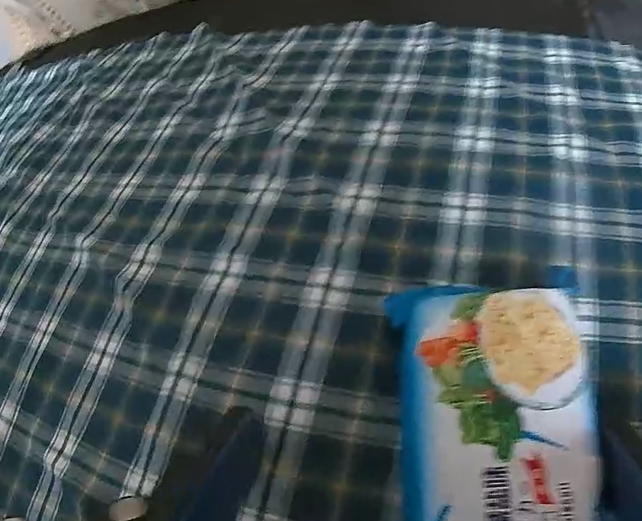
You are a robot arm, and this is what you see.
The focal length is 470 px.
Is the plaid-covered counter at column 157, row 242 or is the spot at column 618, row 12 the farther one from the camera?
the spot at column 618, row 12
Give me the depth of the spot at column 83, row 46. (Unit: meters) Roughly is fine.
0.34 meters
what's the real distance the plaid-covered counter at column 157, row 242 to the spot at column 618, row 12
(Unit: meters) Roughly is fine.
0.30 meters
